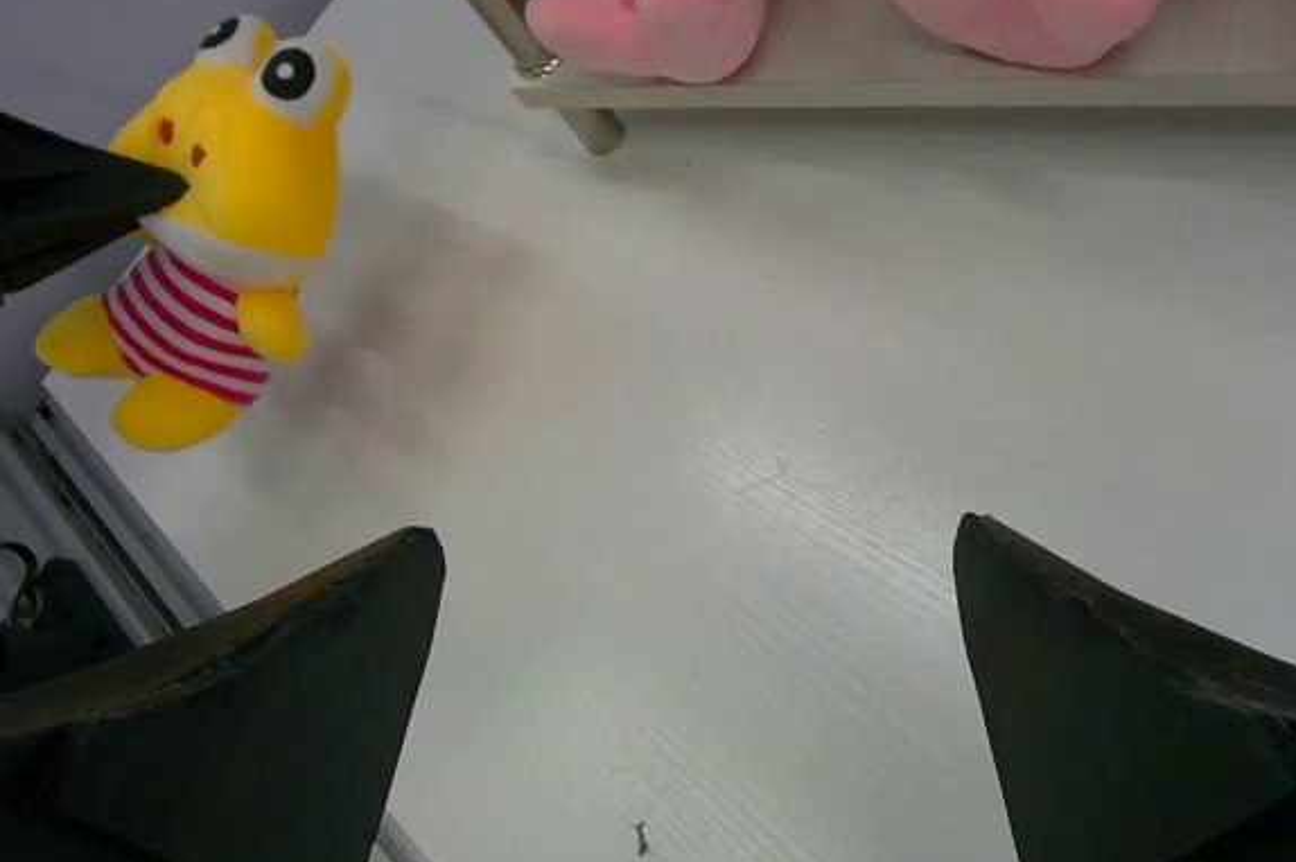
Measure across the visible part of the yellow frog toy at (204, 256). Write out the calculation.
Actual span ≈ 19.2 cm
Endpoints: (135, 443), (284, 41)
Span in pixels = √((284 − 135)² + (443 − 41)²) = 429 px
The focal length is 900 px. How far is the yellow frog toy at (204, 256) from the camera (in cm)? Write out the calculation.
Distance from the camera = focal length × actual span ÷ span in pixels = 900 × 19.2 ÷ 429 = 40.3 cm
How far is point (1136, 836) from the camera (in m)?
0.084
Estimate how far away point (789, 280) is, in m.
0.414
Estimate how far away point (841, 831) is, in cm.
32.0
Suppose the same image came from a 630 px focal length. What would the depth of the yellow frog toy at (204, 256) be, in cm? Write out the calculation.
Distance from the camera = focal length × actual span ÷ span in pixels = 630 × 19.2 ÷ 429 = 28.2 cm
